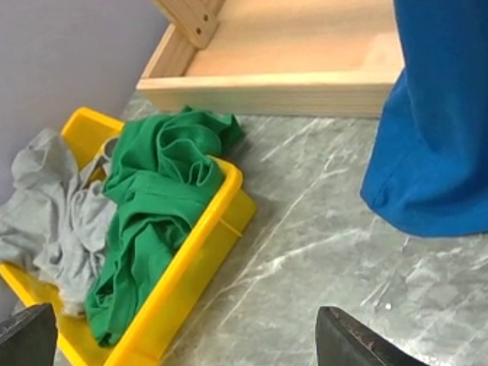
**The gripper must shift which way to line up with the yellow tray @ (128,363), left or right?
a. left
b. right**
a

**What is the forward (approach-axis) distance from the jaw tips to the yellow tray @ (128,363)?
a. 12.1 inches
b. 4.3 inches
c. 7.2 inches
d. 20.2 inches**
c

